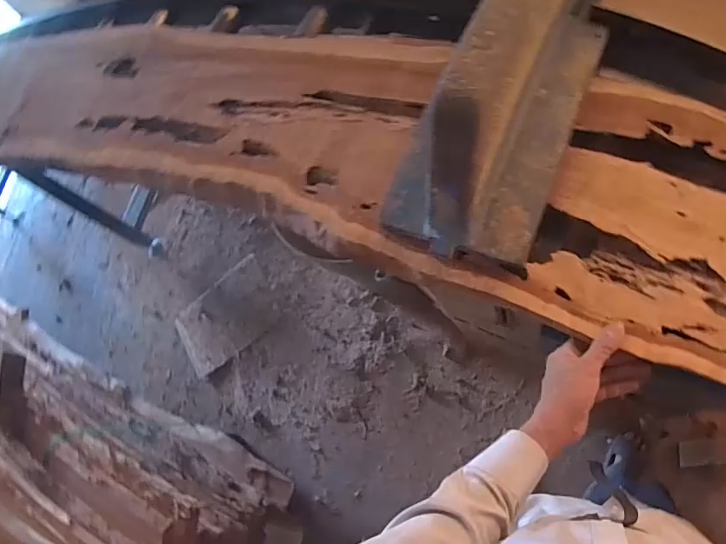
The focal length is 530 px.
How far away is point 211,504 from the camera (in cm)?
119.8

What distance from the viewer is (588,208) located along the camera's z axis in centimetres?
59.1

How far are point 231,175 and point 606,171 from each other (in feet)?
1.653

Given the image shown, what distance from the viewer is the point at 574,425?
50.6 cm

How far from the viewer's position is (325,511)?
1548 millimetres

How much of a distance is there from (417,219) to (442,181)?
7.6 cm

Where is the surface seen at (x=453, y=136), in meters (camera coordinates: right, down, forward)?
(0.079, -0.130, 0.497)

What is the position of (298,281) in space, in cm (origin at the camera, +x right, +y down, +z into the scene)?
(-20.9, 2.5, 170.5)

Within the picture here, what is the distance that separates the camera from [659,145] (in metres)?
0.595

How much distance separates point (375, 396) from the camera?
1573 mm

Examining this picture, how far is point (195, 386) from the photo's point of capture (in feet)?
5.921

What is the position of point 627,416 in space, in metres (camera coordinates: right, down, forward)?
(0.734, 0.402, 1.320)

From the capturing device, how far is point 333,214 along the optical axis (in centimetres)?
68.0

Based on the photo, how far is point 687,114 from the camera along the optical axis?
0.598 meters
